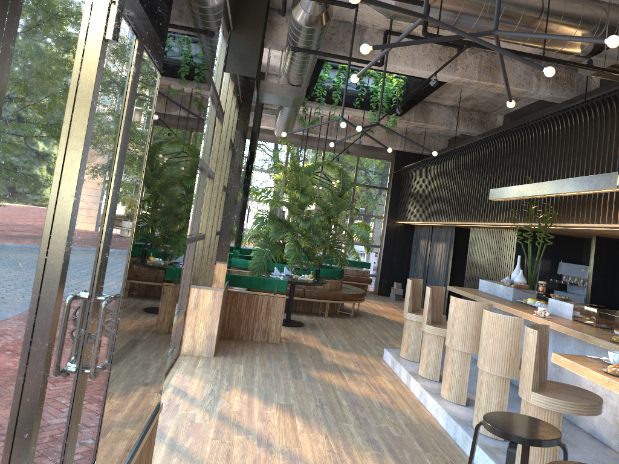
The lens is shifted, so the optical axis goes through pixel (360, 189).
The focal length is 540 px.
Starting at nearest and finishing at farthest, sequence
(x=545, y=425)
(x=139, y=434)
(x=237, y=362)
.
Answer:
(x=139, y=434)
(x=545, y=425)
(x=237, y=362)

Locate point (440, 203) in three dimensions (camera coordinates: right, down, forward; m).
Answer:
(1.69, 0.30, 11.39)

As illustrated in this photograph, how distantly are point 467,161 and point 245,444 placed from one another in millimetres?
7315

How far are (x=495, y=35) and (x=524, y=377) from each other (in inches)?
90.1

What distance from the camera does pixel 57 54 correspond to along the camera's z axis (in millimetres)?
1349

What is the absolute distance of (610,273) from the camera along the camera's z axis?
7948 mm

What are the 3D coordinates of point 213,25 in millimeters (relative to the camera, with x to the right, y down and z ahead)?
(-607, -672, 2204)

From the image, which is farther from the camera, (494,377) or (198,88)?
(494,377)

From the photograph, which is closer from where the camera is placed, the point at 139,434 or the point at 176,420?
the point at 139,434

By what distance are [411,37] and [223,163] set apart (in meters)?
2.58

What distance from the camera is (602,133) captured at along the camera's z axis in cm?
619

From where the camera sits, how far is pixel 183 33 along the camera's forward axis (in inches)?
63.4

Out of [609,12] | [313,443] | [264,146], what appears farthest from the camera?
[264,146]

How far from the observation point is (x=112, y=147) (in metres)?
1.36

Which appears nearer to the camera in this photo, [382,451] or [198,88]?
[198,88]

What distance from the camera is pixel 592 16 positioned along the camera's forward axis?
15.7ft

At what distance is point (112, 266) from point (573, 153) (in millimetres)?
6282

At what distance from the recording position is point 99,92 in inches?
53.6

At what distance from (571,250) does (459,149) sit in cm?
254

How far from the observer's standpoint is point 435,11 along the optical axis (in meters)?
4.62

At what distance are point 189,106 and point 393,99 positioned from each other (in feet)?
24.6

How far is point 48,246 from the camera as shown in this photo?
4.33 feet

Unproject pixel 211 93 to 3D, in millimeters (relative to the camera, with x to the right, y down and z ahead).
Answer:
(-1624, -1040, 5826)
